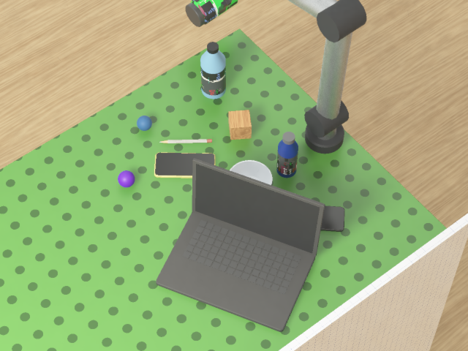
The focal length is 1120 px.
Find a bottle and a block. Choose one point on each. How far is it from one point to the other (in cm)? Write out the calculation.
Bottle: pixel (287, 156), depth ~ 274.3 cm
Block: pixel (240, 124), depth ~ 284.9 cm
Difference in the image plane ~ 14.2 cm
Depth difference = 284.9 - 274.3 = 10.6 cm
Straight-line distance = sqrt(difference in the image plane**2 + depth difference**2) = sqrt(14.2**2 + 10.6**2) = 17.7 cm
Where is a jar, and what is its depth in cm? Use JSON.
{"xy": [204, 10], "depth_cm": 294.6}
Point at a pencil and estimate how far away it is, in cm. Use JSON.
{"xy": [187, 141], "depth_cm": 287.5}
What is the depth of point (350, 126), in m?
4.055
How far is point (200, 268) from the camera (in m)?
2.661
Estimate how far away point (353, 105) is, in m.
4.109
